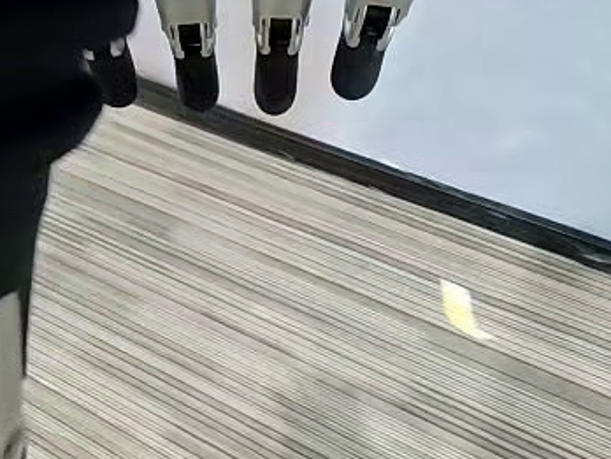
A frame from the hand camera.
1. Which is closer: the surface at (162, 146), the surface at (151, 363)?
The surface at (151, 363).
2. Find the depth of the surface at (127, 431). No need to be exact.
~0.62 meters.
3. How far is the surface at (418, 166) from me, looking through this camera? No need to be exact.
~0.66 meters.
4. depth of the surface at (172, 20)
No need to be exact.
~0.15 meters.
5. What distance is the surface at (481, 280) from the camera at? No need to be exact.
~0.69 meters.
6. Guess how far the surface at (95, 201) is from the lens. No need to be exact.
~0.75 meters.
